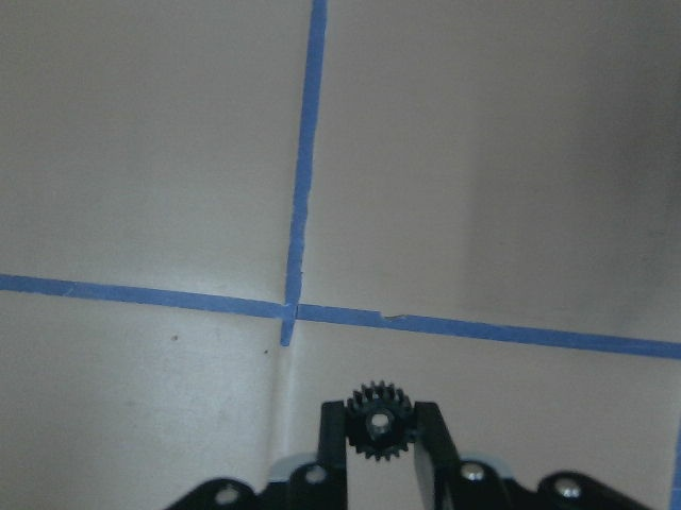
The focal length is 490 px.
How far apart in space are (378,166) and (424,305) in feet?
0.291

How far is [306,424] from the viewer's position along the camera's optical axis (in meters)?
0.308

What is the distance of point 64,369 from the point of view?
0.314 meters

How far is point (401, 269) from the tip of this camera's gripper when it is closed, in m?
0.150

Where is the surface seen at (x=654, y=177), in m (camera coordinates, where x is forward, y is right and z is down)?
(0.290, 0.184, -0.046)

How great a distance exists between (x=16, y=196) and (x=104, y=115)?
0.077 m

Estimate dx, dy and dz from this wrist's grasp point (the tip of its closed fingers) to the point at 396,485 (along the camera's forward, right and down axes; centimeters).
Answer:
(14.5, 2.1, 8.4)

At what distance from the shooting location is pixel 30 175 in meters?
0.310

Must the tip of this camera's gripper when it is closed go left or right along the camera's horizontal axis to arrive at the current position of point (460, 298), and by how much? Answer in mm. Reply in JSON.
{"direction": "right", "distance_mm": 59}

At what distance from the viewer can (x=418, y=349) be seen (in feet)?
0.991

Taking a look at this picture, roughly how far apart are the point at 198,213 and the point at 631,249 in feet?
0.858

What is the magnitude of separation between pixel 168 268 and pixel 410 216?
0.500 feet

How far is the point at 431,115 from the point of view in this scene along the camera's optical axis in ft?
0.968

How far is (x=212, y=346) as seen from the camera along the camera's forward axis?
308mm

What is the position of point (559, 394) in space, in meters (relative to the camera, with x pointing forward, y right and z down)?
(0.299, 0.131, 0.085)

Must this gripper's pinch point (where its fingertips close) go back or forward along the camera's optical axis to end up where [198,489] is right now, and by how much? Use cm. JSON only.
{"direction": "back", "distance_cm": 5.3}

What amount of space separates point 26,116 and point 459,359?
308 mm

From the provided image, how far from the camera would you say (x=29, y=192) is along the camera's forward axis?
1.018ft

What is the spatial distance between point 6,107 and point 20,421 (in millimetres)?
200

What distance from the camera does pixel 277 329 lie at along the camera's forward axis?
12.04 inches

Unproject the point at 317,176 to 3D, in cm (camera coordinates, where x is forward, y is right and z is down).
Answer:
(30.0, -1.5, -4.7)

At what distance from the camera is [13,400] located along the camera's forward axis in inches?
12.49
